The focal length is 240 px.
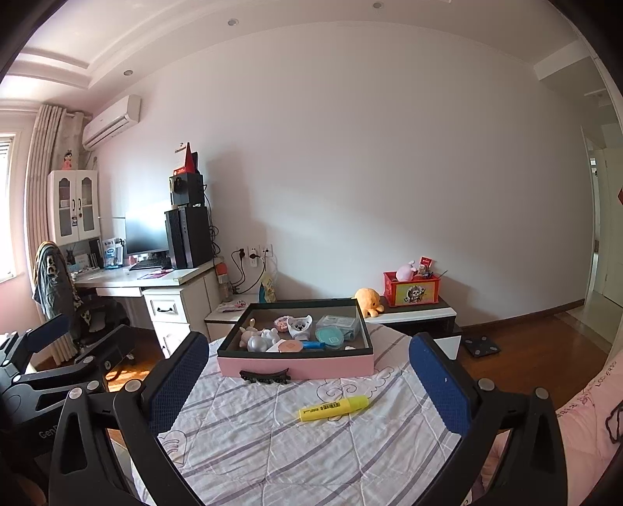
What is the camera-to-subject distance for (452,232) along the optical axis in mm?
1427

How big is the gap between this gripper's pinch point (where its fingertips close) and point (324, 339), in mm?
350

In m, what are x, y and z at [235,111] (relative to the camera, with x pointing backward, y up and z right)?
(-1.410, 1.113, -0.510)

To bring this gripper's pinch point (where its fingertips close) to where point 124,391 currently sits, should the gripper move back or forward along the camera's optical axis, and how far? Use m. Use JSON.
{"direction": "back", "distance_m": 0.069}

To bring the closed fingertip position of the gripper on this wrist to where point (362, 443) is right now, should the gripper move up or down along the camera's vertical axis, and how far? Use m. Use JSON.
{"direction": "down", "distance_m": 0.191}

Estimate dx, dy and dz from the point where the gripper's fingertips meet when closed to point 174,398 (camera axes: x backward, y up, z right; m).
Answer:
(0.055, -0.016, -0.054)

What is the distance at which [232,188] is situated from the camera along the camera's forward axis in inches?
60.08

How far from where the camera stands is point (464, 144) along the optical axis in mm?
1285

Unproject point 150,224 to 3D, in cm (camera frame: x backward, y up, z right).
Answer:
(-149.2, 31.2, -116.4)

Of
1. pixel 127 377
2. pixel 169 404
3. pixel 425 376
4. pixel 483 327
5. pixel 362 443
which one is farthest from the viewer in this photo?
pixel 483 327

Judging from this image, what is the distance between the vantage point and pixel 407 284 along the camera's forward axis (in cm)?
132.8

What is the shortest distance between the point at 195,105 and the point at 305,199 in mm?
1202

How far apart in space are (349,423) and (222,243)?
153.3 centimetres

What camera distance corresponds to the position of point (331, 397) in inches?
13.50

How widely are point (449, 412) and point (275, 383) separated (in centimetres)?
37.0

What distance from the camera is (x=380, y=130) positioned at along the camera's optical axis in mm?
1351

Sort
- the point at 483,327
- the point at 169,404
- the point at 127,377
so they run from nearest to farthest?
the point at 169,404
the point at 127,377
the point at 483,327

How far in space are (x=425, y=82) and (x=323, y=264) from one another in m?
1.584

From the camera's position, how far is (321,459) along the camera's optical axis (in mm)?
225

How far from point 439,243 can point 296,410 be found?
1.507 metres

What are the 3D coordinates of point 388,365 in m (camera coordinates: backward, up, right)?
(-0.403, -0.183, 0.153)

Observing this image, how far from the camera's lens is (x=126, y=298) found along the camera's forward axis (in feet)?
6.172

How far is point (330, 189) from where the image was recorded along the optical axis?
1469 mm

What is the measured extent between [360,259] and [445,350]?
2.619ft

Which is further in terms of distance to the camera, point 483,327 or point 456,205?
point 483,327

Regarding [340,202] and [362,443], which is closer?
[362,443]

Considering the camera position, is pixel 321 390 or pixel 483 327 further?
pixel 483 327
